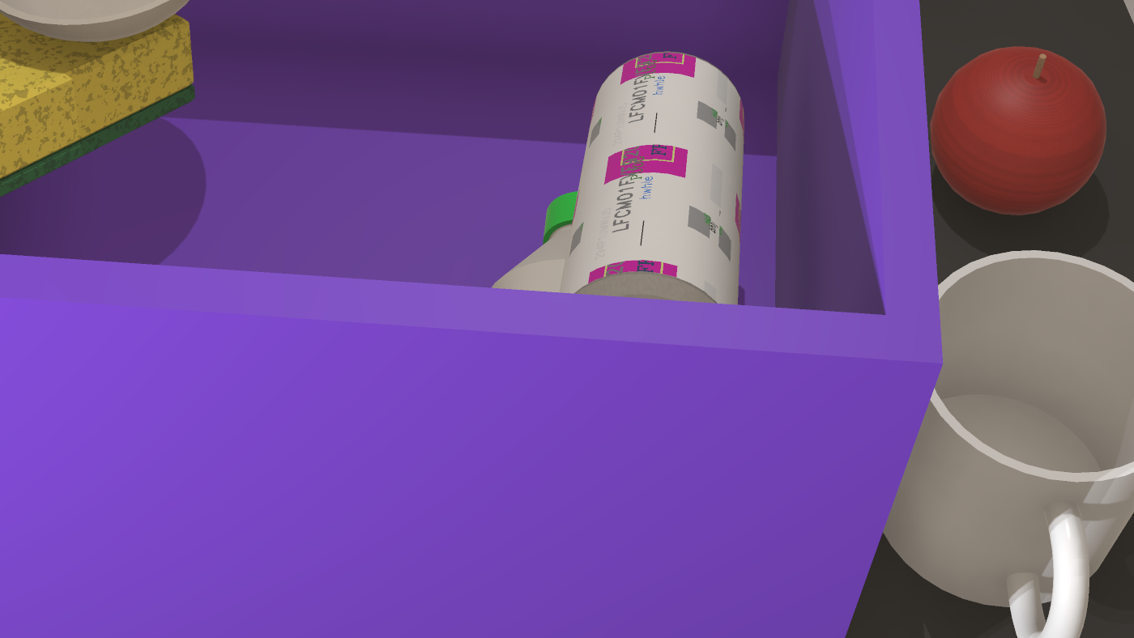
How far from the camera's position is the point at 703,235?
0.450m

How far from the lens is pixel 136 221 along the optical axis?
0.604 meters

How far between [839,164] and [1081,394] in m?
0.175

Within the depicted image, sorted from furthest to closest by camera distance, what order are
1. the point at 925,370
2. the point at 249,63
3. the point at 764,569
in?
the point at 249,63 > the point at 764,569 > the point at 925,370

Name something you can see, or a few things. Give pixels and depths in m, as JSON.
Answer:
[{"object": "can", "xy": [660, 185], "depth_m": 0.462}]

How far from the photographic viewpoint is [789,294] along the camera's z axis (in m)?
0.526

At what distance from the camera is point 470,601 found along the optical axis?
0.415m

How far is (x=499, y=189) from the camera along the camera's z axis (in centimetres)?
61.4

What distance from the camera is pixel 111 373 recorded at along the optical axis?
0.335 metres

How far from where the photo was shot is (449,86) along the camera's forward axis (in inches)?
25.43

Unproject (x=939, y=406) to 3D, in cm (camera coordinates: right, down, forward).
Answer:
(11.0, 2.6, 45.8)

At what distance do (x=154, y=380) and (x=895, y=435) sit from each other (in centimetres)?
16.0

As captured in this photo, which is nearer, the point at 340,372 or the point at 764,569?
the point at 340,372

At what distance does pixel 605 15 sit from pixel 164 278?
347 mm

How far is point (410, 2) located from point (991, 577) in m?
0.323

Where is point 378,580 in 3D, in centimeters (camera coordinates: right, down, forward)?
(-5.0, 6.9, 41.0)

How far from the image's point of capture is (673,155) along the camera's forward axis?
0.476 metres

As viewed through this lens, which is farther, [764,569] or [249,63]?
[249,63]
